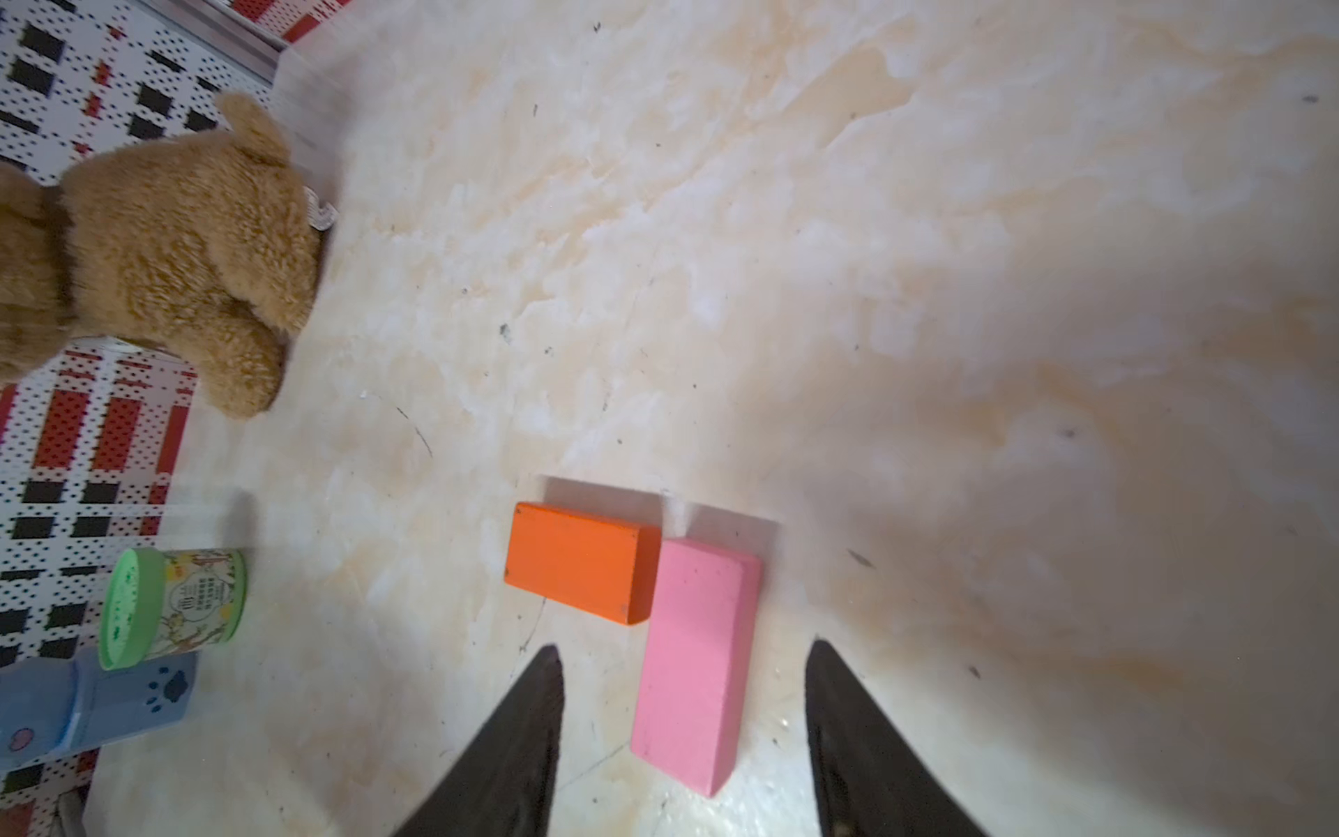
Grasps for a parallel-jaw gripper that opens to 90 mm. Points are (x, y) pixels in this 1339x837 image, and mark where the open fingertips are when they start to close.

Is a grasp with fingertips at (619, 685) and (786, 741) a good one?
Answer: Yes

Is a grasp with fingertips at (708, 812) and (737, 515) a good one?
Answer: Yes

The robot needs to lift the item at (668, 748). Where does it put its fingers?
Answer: [[670, 785], [763, 531]]

